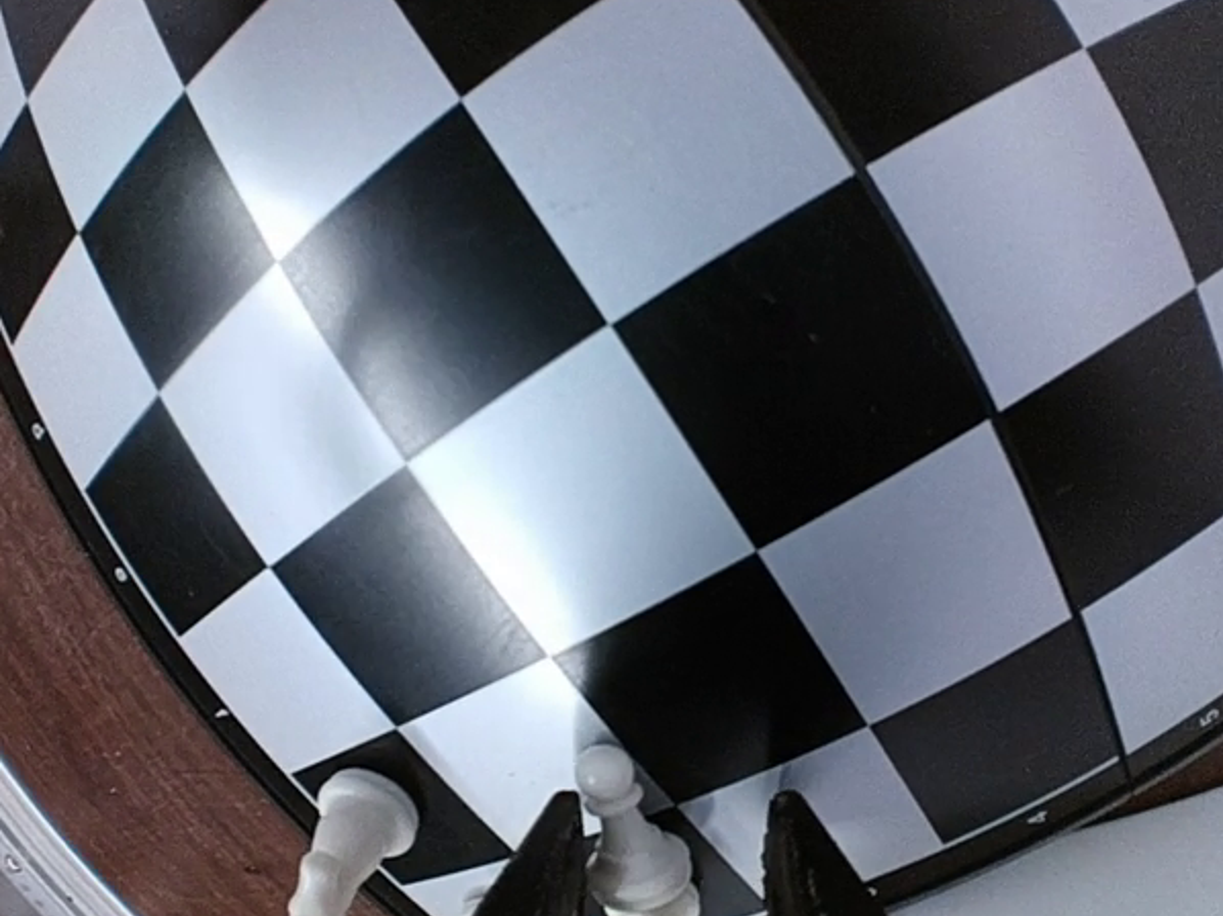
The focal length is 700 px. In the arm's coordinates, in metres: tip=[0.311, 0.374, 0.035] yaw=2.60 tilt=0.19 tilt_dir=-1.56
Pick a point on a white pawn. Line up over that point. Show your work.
White pawn: pixel (639, 869)
Going straight down, the gripper lands at: (676, 823)
Error right in the picture ≈ -0.005 m
Error up in the picture ≈ -0.004 m
Picture right, in the arm's axes = (cos(yaw), sin(yaw)) = (cos(2.60), sin(2.60)) = (-0.857, 0.516)
Picture up, in the arm's axes = (-sin(yaw), cos(yaw)) = (-0.516, -0.857)
Move = error right × picture right + error up × picture up = -0.005 × (-0.857, 0.516) + (-0.004) × (-0.516, -0.857) = (0.006, 0.001) m
Goal = tip + move = (0.311, 0.374) + (0.006, 0.001) = (0.317, 0.375) m
Length of the move = √(0.006² + 0.001²) = 0.006 m
Already lined up (within 0.02 m)? 0.006 < 0.02, so yes
